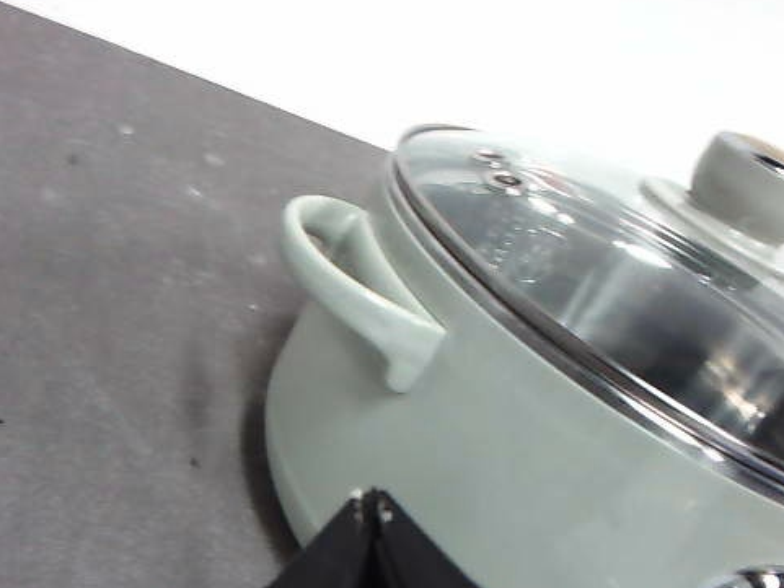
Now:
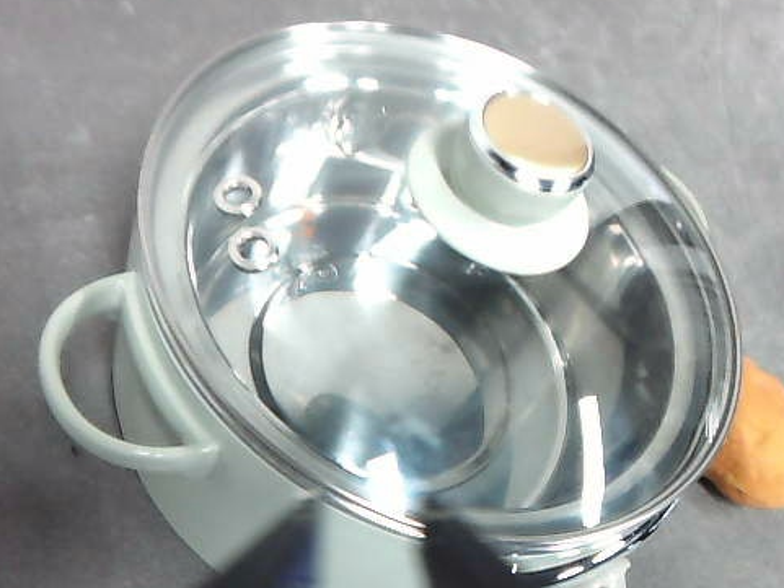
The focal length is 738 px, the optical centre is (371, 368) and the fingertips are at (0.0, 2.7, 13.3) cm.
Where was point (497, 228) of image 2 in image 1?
[740, 236]
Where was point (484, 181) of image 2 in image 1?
[743, 176]
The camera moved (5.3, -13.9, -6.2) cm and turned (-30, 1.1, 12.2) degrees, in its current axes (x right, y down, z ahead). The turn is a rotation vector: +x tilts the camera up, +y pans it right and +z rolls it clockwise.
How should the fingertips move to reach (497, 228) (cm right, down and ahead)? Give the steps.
In image 1: (740, 236)
Lens distortion: small
Corrected for the turn = (740, 236) rotated by (30, -1.1, -12.2) degrees = (742, -360)
Shift in y = -360 - 228 = -588 px
Pixels from centre = -360 - 368 = -728 px
Depth = (focal length × move down - pixels from centre × move ahead) / shift = (738 × (-13.9) - (-728) × (-6.2)) / (-588) = (-10258.2 - 4513.6) / (-588) = -14771.8 / (-588) = 25.1 cm
Right of the camera = (x - centre x) × depth / focal length = (497 - 371) × 25.1 / 738 = 4.3 cm
Down from the camera = (y - centre y) × depth / focal length = (228 - 368) × 25.1 / 738 = -4.8 cm
From the fingertips = (right, down, depth) - fingertips = (4.3, -4.8, 25.1) - (0.0, 2.7, 13.3) = (4.3, -7.5, 11.8) cm
Between the fingers? no
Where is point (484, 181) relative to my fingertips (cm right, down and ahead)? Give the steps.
In image 1: (743, 176)
Lens distortion: small
Corrected for the turn = (743, 176) rotated by (30, -1.1, -12.2) degrees = (750, -472)
Shift in y = -472 - 181 = -653 px
Pixels from centre = -472 - 368 = -840 px
Depth = (focal length × move down - pixels from centre × move ahead) / shift = (738 × (-13.9) - (-840) × (-6.2)) / (-653) = (-10258.2 - 5208) / (-653) = -15466.2 / (-653) = 23.7 cm
Right of the camera = (x - centre x) × depth / focal length = (484 - 371) × 23.7 / 738 = 3.6 cm
Down from the camera = (y - centre y) × depth / focal length = (181 - 368) × 23.7 / 738 = -6.0 cm
From the fingertips = (right, down, depth) - fingertips = (3.6, -6.0, 23.7) - (0.0, 2.7, 13.3) = (3.6, -8.7, 10.4) cm
Between the fingers? no
